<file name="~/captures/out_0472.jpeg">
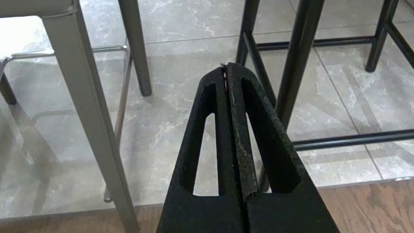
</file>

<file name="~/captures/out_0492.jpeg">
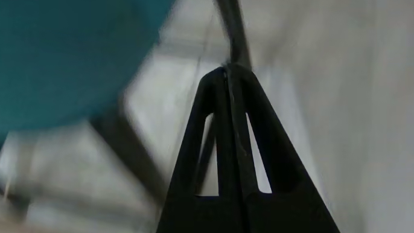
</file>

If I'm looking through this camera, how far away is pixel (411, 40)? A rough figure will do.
54 centimetres.
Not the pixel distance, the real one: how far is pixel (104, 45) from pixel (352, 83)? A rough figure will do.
75 centimetres.
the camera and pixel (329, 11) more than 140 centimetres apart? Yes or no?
No.
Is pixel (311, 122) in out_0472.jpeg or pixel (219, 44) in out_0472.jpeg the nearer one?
Pixel (311, 122) in out_0472.jpeg.
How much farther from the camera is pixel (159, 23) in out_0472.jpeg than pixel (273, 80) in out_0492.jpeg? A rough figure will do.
50 centimetres.
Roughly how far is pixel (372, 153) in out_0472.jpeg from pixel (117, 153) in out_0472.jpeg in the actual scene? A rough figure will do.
63 centimetres.
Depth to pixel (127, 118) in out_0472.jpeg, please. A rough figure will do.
105 centimetres.
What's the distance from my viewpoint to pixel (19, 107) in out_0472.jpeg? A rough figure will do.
108 centimetres.
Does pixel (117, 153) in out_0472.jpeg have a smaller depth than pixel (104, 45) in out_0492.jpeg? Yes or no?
No.
